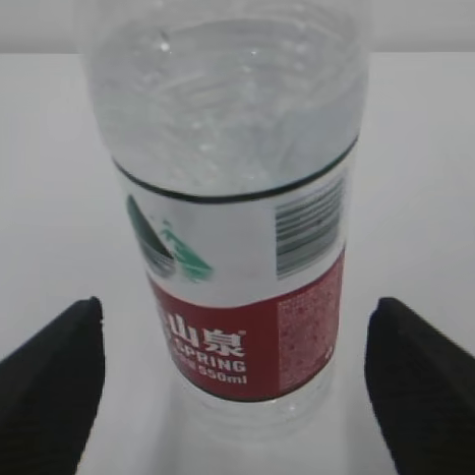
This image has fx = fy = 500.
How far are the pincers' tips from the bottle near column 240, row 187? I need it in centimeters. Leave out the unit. 3.5
